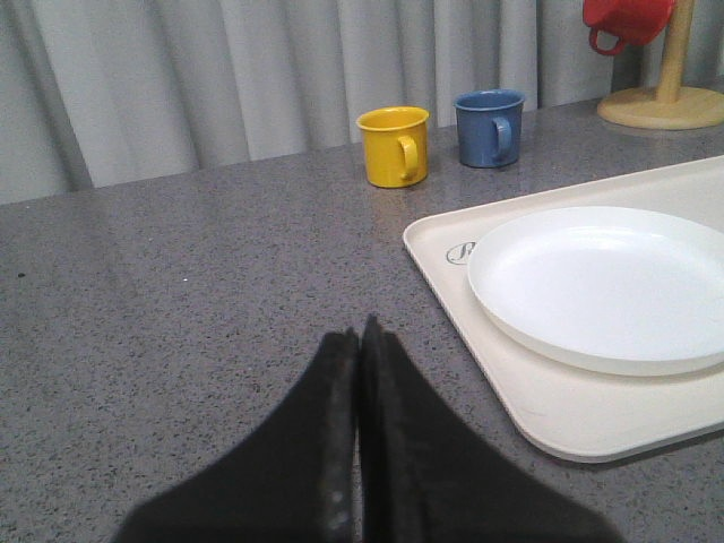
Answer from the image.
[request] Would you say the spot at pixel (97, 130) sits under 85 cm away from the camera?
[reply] Yep
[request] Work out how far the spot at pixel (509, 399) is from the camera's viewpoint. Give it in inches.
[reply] 11.7 in
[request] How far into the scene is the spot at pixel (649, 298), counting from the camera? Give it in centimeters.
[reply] 37.2 cm
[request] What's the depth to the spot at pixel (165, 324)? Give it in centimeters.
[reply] 42.0 cm
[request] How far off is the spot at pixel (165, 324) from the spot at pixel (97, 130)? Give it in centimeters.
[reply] 37.0 cm
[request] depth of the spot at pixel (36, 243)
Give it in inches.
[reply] 23.0 in
